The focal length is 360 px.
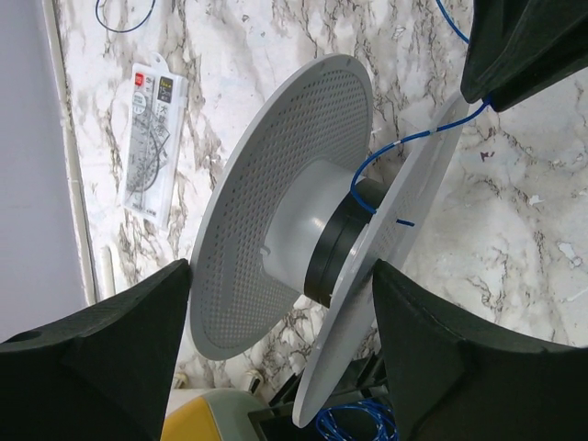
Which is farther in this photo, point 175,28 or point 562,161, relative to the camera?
point 175,28

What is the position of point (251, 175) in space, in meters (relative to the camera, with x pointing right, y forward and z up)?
(-0.019, 0.146, 0.020)

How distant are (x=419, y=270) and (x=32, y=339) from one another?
0.282 m

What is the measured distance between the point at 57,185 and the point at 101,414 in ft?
1.772

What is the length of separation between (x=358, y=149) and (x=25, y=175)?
470 millimetres

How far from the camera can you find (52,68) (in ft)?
1.588

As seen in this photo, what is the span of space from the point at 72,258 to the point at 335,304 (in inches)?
21.51

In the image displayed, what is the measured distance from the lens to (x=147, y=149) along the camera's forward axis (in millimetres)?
421

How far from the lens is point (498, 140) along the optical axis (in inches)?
10.24

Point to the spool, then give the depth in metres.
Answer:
(276,211), 0.173 metres

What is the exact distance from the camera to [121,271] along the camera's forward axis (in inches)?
19.44

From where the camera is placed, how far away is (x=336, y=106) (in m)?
0.182

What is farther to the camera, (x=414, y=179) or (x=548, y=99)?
(x=548, y=99)

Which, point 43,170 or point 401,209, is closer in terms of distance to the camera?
point 401,209

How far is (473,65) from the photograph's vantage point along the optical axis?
0.129 metres

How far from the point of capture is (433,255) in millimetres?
297

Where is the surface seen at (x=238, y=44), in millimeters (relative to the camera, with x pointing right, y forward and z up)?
(-56, 343, 173)

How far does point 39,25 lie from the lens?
0.473m
